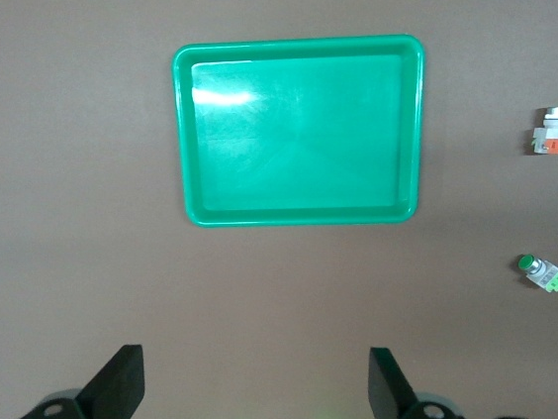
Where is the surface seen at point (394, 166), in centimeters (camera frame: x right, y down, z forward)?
(16.9, -6.2, 56.2)

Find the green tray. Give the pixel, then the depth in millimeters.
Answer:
(298, 218), 567 millimeters

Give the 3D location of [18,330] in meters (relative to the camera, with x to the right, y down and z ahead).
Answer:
(-0.449, 0.208, 0.649)

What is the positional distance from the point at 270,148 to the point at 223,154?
0.231 feet

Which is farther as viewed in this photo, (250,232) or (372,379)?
(250,232)

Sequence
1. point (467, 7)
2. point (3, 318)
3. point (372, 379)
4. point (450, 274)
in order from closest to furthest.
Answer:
point (372, 379) → point (467, 7) → point (450, 274) → point (3, 318)

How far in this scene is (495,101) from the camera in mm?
540

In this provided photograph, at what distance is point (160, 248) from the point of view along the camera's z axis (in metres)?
0.61

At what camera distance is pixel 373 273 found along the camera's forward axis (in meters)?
0.60

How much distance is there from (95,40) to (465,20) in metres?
0.51

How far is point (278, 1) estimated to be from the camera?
0.52 meters

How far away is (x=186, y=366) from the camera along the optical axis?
25.64 inches

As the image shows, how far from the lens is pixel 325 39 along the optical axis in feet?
1.66

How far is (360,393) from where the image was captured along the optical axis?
0.65 meters

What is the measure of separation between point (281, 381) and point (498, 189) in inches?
18.39

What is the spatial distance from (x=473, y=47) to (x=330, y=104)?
0.21 m

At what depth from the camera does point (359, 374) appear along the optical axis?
2.108 feet

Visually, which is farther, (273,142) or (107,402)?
(273,142)
